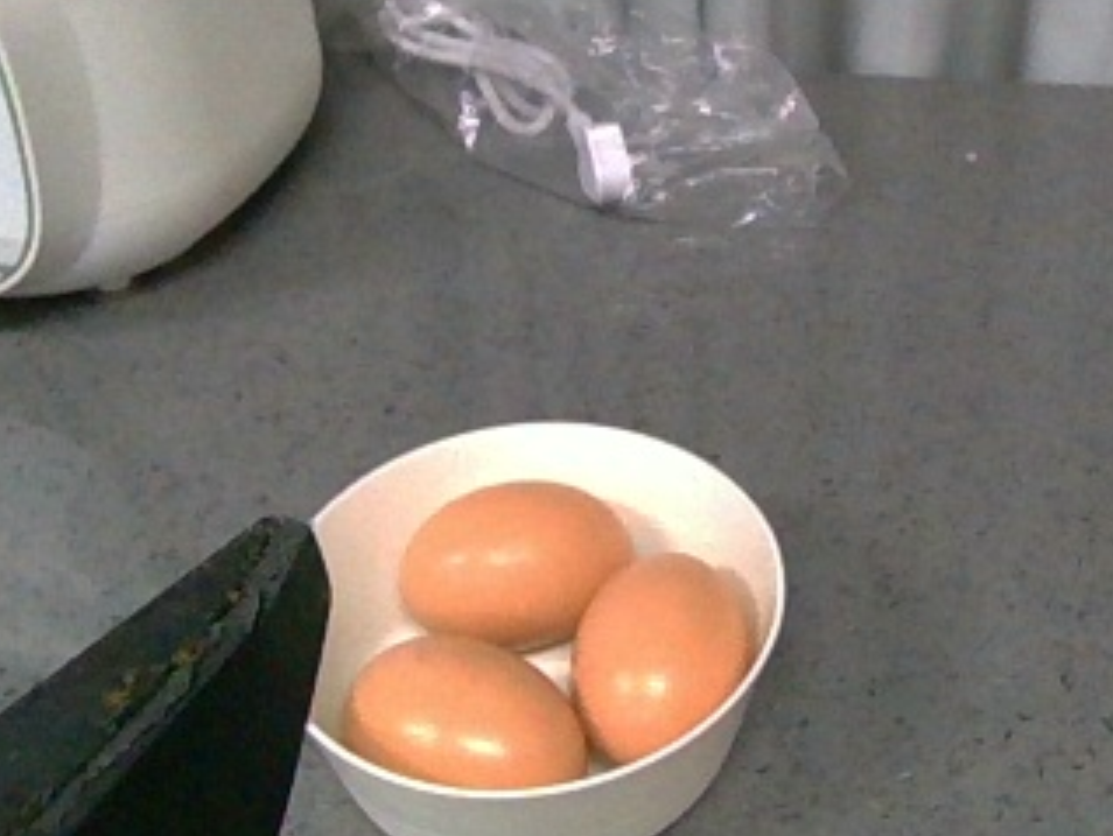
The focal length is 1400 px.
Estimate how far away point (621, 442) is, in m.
0.370
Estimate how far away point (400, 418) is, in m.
0.451
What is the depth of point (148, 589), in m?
0.383
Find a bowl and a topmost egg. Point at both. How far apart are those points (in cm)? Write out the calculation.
Bowl: pixel (666, 494), depth ≈ 36.5 cm
Topmost egg: pixel (505, 568), depth ≈ 34.1 cm
Difference in the image plane ≈ 4.0 cm
Depth difference = 36.5 − 34.1 = 2.4 cm
Straight-line distance = √(difference in the image plane² + depth difference²) = √(4.0² + 2.4²) = 4.7 cm
